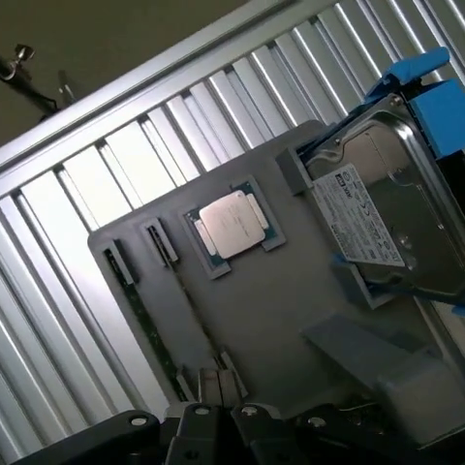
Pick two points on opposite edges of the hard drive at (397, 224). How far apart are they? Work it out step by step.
True size ≈ 9.6 cm
Edges: (347, 124), (433, 296)
Size in the image = √((433 - 347)² + (296 - 124)²) = 192 px
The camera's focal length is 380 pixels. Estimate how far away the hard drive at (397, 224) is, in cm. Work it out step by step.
Depth = focal length × true size / size in the image = 380 × 9.6 / 192 = 19.0 cm
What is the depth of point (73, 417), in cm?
30.1
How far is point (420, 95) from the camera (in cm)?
14.4
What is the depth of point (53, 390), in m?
0.301
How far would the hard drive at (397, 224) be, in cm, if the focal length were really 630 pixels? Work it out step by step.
Depth = focal length × true size / size in the image = 630 × 9.6 / 192 = 31.5 cm
